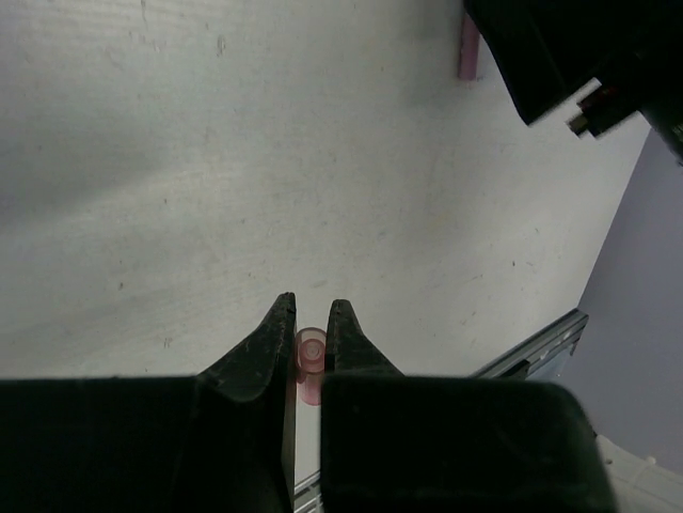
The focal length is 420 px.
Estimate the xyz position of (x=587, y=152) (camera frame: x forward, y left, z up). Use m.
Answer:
(0.463, -0.284, 0.121)

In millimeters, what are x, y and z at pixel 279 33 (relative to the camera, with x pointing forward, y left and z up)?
(195, 25, 106)

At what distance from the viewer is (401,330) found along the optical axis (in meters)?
0.376

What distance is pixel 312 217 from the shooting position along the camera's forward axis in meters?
0.255

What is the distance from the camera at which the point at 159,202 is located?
7.61 inches

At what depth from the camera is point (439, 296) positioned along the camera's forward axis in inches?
15.41

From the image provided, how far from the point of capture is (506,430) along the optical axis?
32 millimetres

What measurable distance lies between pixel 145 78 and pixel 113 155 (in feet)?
0.112

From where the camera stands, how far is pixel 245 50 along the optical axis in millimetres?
189

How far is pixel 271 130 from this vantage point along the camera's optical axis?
0.701 feet

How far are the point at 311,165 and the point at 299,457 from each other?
25.4cm

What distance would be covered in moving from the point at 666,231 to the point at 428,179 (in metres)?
0.510

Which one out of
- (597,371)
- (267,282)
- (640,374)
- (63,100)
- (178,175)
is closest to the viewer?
(63,100)

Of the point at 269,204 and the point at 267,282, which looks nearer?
the point at 269,204

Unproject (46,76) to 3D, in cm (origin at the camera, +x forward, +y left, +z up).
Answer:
(14.9, 10.3, 6.6)

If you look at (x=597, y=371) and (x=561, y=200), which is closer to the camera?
(x=561, y=200)

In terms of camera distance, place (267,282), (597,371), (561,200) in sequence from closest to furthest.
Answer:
(267,282)
(561,200)
(597,371)

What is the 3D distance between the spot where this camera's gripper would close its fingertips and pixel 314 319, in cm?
14.8

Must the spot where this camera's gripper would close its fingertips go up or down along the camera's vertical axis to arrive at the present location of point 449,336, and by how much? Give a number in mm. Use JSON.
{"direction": "down", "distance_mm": 63}

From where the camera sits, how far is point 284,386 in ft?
0.259

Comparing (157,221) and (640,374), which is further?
(640,374)

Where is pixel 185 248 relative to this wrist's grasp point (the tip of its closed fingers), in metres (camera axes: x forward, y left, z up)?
(0.062, 0.070, 0.023)

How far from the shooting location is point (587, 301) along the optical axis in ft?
2.373

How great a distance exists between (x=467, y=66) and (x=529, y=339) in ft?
1.558

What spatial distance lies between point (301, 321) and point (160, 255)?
11.6 cm

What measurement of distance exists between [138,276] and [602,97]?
0.235 meters

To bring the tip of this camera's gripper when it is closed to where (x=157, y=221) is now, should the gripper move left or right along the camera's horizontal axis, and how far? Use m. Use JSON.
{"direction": "left", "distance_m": 0.078}
